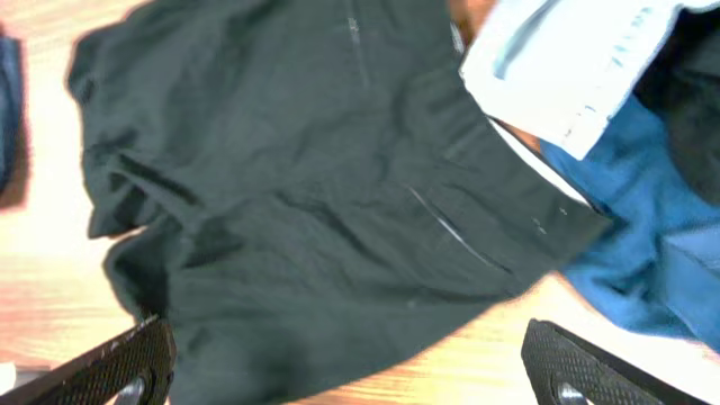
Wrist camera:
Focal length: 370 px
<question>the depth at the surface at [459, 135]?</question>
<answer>34.5 centimetres, roughly.</answer>
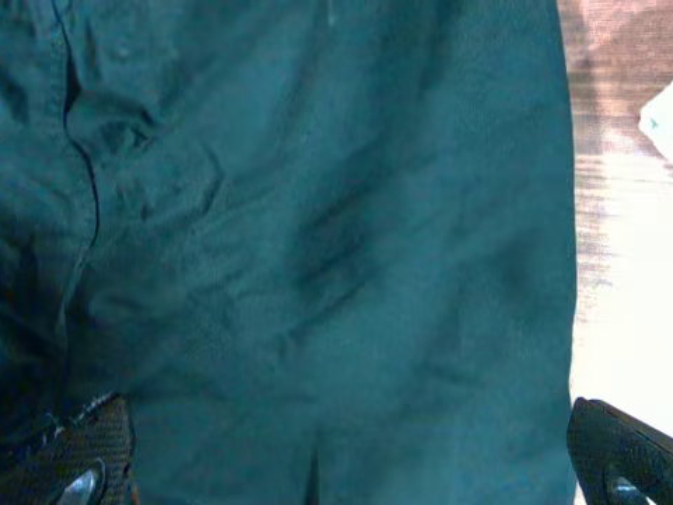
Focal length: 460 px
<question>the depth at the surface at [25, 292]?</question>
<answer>27.8 centimetres, roughly.</answer>
